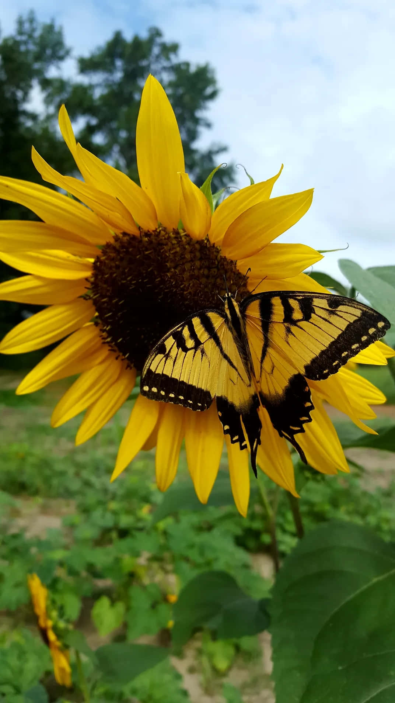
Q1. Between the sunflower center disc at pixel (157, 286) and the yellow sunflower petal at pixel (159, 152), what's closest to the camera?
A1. yellow sunflower petal

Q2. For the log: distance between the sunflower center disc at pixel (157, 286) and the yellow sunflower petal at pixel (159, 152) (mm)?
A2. 69

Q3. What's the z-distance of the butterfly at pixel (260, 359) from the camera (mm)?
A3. 262

